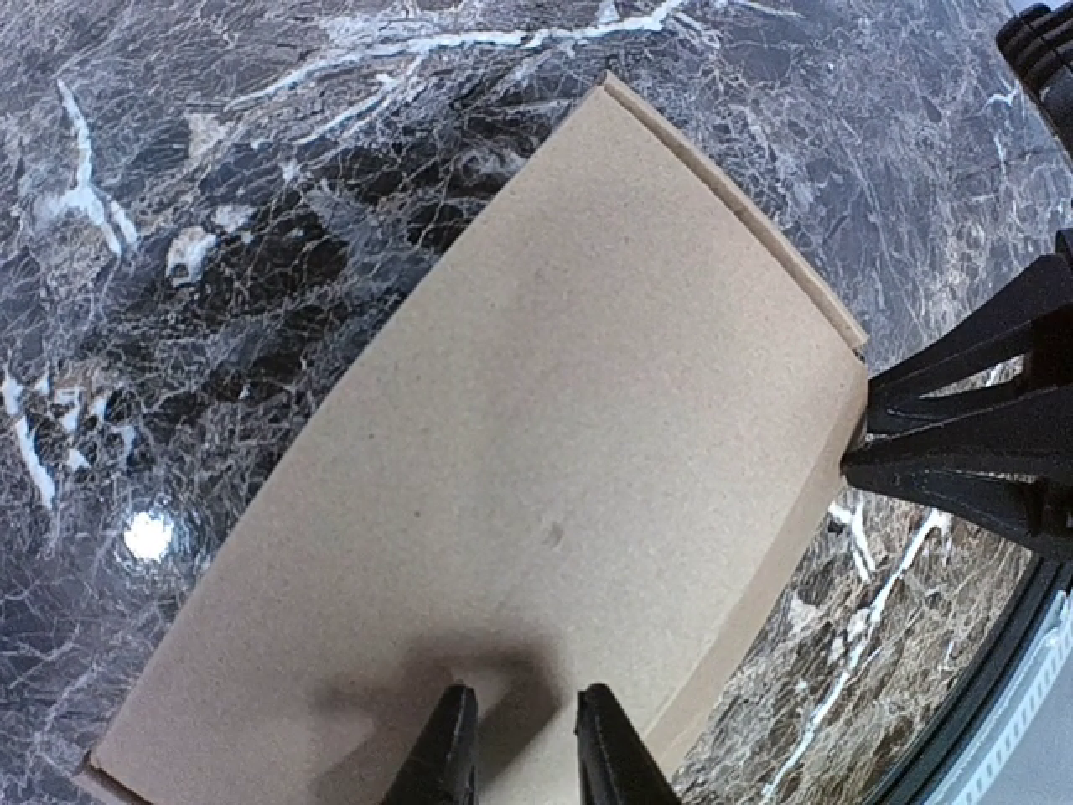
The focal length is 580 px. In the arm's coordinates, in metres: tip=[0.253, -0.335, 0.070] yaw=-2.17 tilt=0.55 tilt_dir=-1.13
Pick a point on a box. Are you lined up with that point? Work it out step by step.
Box: pixel (564, 485)
Spot straight below the gripper: (526, 696)
Gap right in the image: about 0.007 m
Gap up in the image: about 0.040 m
Image right, in the arm's axes = (cos(yaw), sin(yaw)) = (cos(-2.17), sin(-2.17)) = (-0.564, -0.826)
Image up, in the arm's axes = (-sin(yaw), cos(yaw)) = (0.826, -0.564)
Move = gap right * image right + gap up * image up = 0.007 * (-0.564, -0.826) + 0.040 * (0.826, -0.564) = (0.029, -0.028) m
Goal = tip + move = (0.253, -0.335) + (0.029, -0.028) = (0.282, -0.363) m
Distance to move = sqrt(0.029^2 + (-0.028)^2) = 0.040 m
Lined up (within 0.02 m)? 0.040 >= 0.02, so no
